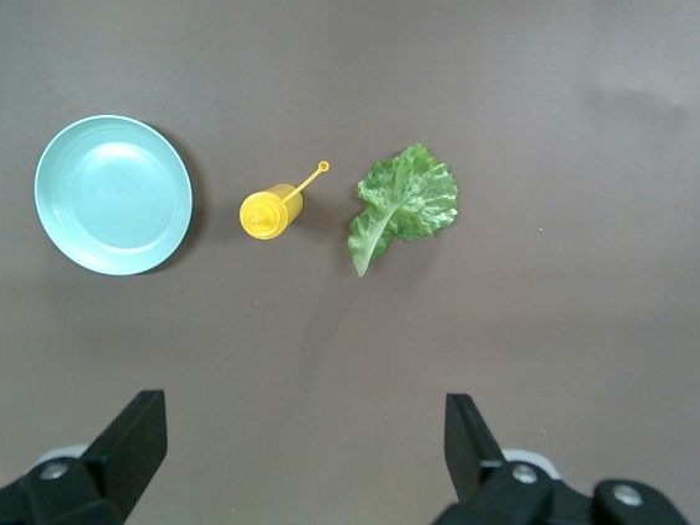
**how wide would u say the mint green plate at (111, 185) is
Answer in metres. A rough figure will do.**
My estimate is 0.20 metres.

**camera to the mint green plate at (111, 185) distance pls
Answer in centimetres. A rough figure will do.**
Close to 61 centimetres.

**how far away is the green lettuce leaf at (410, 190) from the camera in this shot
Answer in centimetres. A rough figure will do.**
Maybe 59 centimetres.

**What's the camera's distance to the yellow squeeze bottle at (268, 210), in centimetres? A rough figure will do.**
Close to 46 centimetres.

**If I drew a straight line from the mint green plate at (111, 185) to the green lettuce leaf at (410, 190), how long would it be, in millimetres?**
379 millimetres or so.

